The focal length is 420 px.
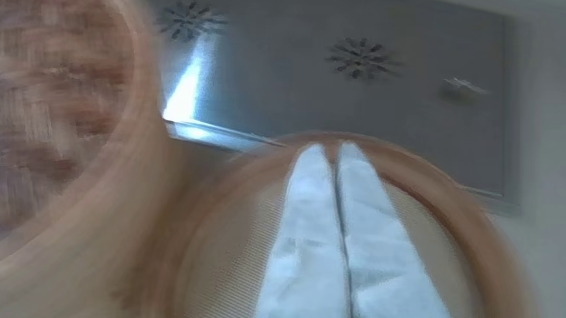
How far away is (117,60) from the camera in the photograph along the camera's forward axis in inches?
10.73

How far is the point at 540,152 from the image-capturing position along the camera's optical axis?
0.512 m

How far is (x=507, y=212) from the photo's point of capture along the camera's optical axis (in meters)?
0.475

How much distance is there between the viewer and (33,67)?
266mm

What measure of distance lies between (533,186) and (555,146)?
0.071 metres

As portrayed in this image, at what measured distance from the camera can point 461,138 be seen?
52.2cm

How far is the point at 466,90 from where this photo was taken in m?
0.559

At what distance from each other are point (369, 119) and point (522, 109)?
8.18 inches

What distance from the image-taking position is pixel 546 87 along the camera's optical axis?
1.842 feet

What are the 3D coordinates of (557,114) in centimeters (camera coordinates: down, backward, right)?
(-5.9, -53.9, 36.3)

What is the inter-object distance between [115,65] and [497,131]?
462 millimetres

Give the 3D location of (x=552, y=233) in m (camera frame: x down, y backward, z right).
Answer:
(0.085, -0.461, 0.306)

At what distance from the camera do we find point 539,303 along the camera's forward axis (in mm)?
423

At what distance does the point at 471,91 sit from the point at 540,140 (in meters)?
0.107

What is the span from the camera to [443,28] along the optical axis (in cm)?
61.2

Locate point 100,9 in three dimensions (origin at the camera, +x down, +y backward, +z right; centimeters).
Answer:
(-10.3, -29.3, -12.6)
